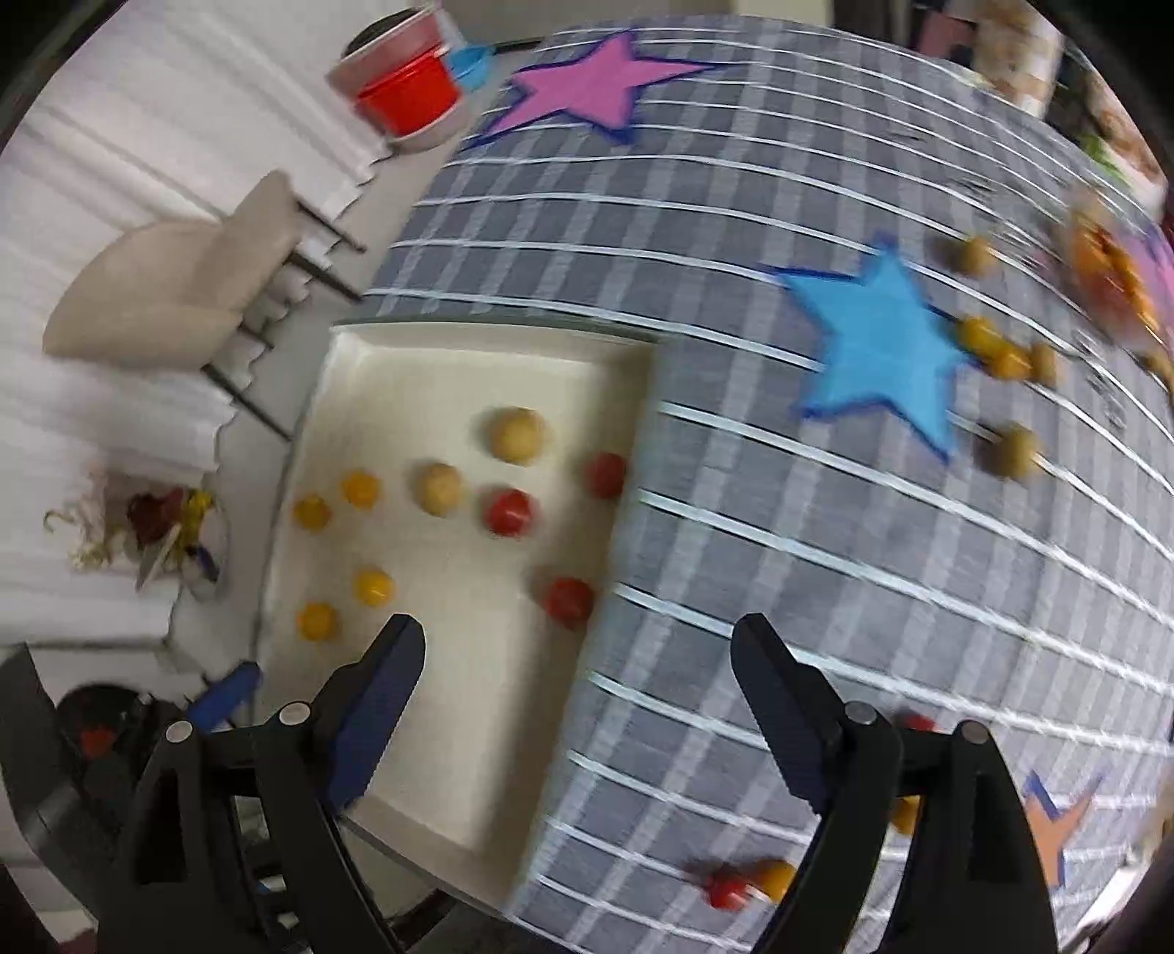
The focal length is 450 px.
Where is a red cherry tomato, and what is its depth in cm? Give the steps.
Location: (511, 511)
Edges: (500, 535), (520, 491)
Size in pixels = sqrt((520 - 500)^2 + (535 - 491)^2) = 48 px
Real size ≈ 2.2 cm
Depth = focal length * real size / size in pixels = 450 * 2.2 / 48 = 20.6 cm
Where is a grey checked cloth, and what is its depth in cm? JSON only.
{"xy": [952, 594], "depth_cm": 15.1}
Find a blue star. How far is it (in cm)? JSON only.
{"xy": [890, 352], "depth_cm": 17.5}
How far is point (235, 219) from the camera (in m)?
0.727
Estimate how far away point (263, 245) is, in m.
0.630
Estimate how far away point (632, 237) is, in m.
0.227
